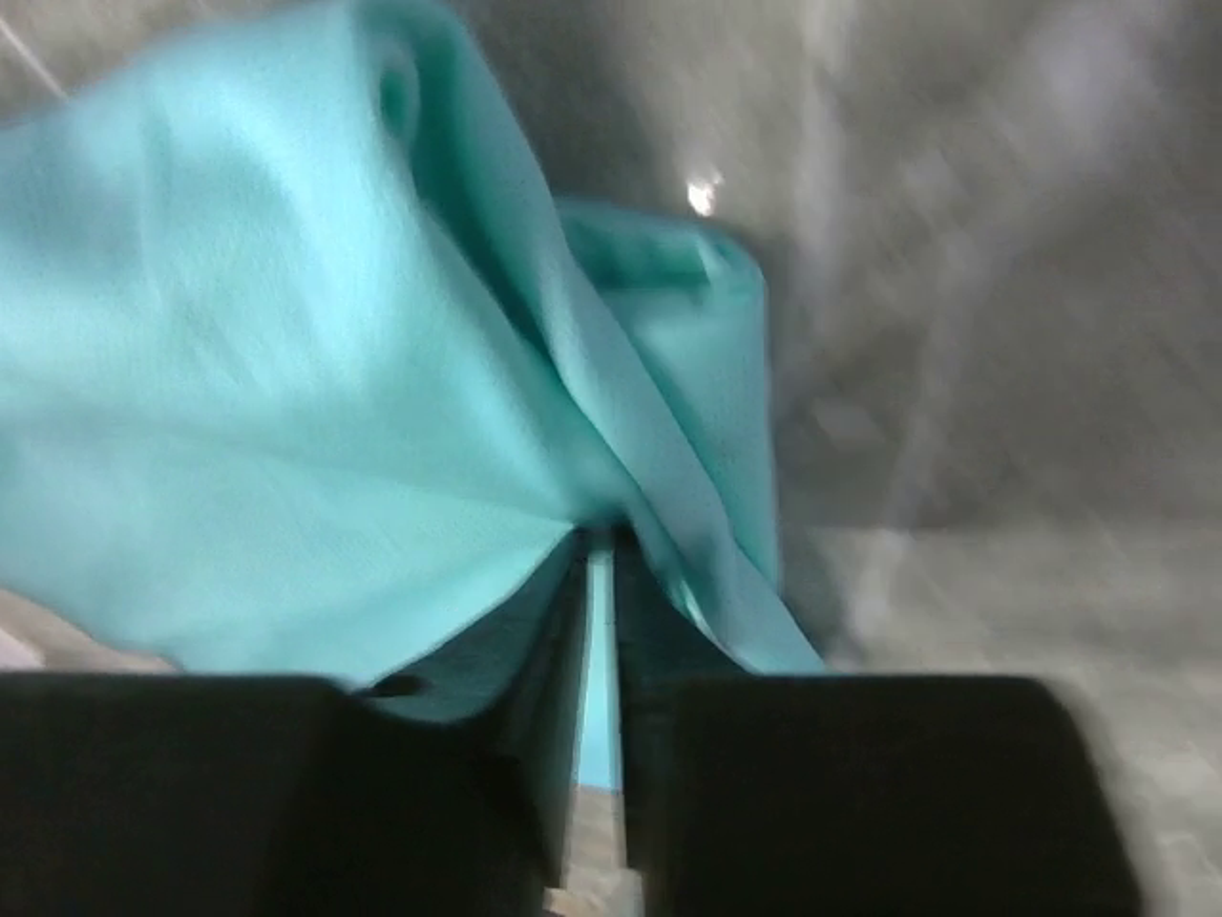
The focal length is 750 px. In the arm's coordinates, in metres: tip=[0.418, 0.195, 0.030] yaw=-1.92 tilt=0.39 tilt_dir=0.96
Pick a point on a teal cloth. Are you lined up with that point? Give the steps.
Teal cloth: pixel (325, 371)
Spot straight below the gripper: (620, 510)
Offset right in the picture ≈ -0.041 m
Offset up in the picture ≈ 0.043 m
Picture right, in the arm's axes = (cos(yaw), sin(yaw)) = (cos(-1.92), sin(-1.92)) = (-0.342, -0.940)
Picture up, in the arm's axes = (-sin(yaw), cos(yaw)) = (0.940, -0.342)
Move = offset right * picture right + offset up * picture up = -0.041 * (-0.342, -0.940) + 0.043 * (0.940, -0.342) = (0.054, 0.024) m
New position = tip + move = (0.418, 0.195) + (0.054, 0.024) = (0.472, 0.219) m
Length of the move = sqrt(0.054^2 + 0.024^2) = 0.059 m
Lined up (within 0.02 m)? 0.059 >= 0.02, so no
